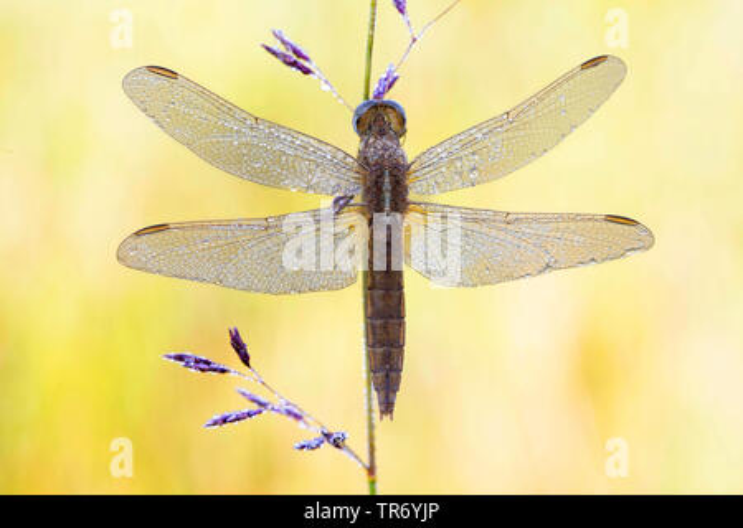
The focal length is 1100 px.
Operator: how long is the dragonfly actually, not in the image
Robot: Maybe 6.3 centimeters.
Operator: What distance separates the dragonfly from the camera?
Robot: The camera is 13.5 centimeters from the dragonfly.
